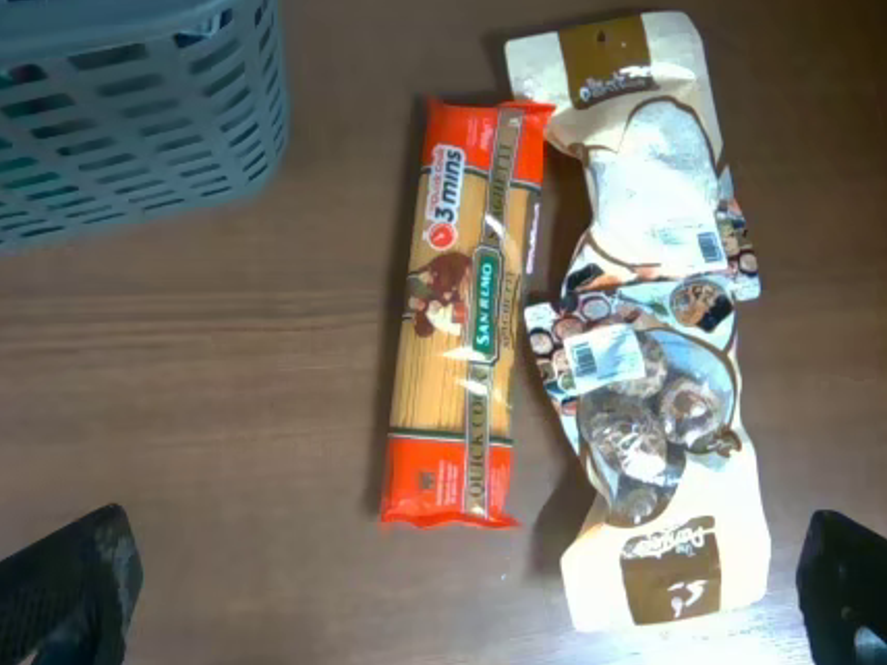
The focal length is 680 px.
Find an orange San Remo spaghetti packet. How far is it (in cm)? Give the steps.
Position in the image: (473, 226)
Endpoints: (447, 523), (485, 108)
Apparent span = √((485 − 447)² + (523 − 108)²) = 417 px
Actual span ≈ 28.0 cm
Depth = focal length × actual span ÷ apparent span = 680 × 28.0 ÷ 417 = 45.7 cm
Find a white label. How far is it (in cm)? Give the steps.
Position in the image: (604, 351)
Endpoints: (570, 366), (638, 348)
Apparent span = √((638 − 570)² + (366 − 348)²) = 70 px
Actual span ≈ 4.8 cm
Depth = focal length × actual span ÷ apparent span = 680 × 4.8 ÷ 70 = 46.6 cm
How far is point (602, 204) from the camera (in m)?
0.480
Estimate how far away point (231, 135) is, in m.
0.351
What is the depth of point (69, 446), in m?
0.436
